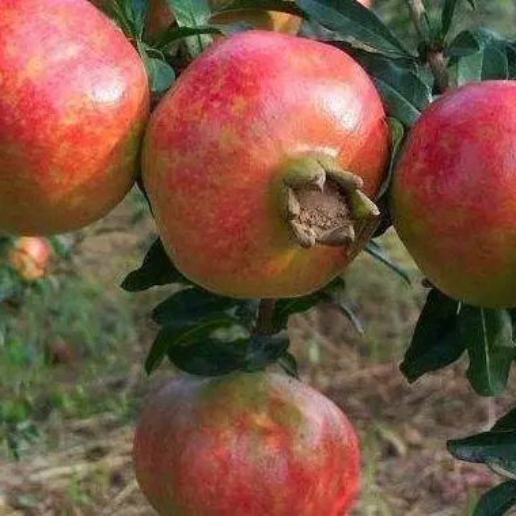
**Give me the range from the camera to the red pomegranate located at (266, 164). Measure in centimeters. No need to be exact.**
56 centimeters

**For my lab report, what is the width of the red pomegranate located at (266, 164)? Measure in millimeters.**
88 millimeters

